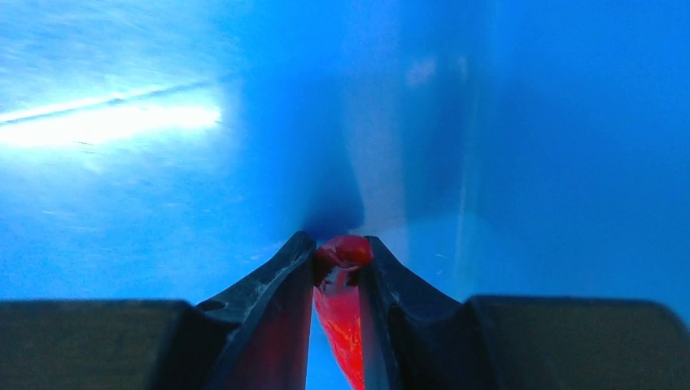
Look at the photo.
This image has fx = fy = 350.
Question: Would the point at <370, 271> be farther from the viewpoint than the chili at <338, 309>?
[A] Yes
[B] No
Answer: [B] No

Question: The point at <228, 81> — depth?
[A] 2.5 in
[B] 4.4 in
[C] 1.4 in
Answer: [B] 4.4 in

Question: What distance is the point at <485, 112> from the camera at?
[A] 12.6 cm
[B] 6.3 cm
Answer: [A] 12.6 cm

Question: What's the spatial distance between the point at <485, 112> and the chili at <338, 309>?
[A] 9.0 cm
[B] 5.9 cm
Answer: [A] 9.0 cm

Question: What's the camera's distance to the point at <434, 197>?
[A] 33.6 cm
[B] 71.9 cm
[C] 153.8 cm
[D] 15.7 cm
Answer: [D] 15.7 cm

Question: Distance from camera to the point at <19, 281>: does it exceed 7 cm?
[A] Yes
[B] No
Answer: [A] Yes

